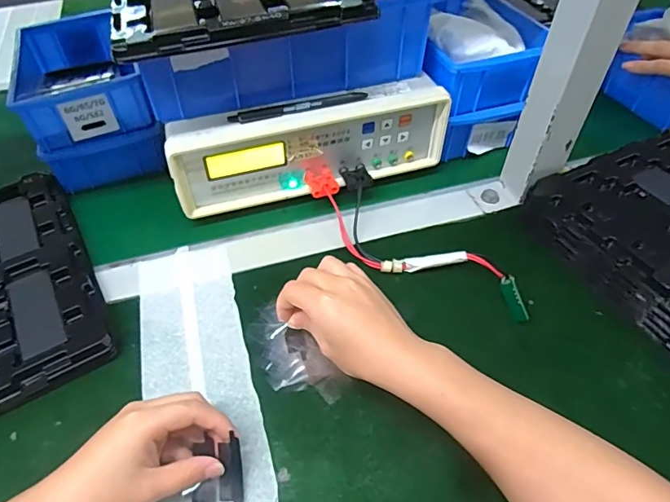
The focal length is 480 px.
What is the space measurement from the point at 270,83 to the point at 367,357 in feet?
0.92

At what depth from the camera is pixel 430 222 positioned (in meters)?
0.51

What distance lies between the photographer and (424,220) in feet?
1.68

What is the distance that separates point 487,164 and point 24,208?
523 millimetres

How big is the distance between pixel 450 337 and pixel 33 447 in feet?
1.12

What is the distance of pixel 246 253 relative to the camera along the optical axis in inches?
18.79

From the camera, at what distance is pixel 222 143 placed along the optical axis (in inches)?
17.58

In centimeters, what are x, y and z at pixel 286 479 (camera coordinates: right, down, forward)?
(-3.5, 16.2, 34.1)

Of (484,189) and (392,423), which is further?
(484,189)

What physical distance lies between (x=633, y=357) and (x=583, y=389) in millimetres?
53

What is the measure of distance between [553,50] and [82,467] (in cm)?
47.6

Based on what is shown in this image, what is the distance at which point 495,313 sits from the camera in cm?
43.0

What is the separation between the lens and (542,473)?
0.30m

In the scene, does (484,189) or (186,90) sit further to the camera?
(484,189)

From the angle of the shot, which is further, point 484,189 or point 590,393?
point 484,189

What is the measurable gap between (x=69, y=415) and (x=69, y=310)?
90mm

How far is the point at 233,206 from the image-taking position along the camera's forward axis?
50.4cm

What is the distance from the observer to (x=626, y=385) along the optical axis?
0.39 metres

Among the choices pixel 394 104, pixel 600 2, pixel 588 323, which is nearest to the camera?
pixel 600 2

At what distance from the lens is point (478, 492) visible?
34.2 cm

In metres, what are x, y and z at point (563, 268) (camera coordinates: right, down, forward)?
(0.208, 0.016, 0.457)

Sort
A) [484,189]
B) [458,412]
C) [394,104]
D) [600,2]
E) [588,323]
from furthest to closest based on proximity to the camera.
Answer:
[484,189], [394,104], [588,323], [600,2], [458,412]

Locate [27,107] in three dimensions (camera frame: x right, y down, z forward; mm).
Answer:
(-305, -143, 449)
